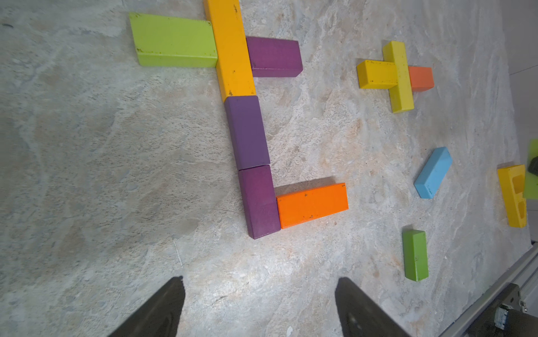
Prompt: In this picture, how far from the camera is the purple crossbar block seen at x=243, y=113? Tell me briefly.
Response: Looks like 0.163 m.

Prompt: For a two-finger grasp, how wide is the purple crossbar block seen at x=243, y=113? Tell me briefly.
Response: Best guess: 0.030 m.

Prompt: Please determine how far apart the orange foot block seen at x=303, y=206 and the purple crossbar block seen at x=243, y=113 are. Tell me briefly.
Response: Looks like 0.099 m.

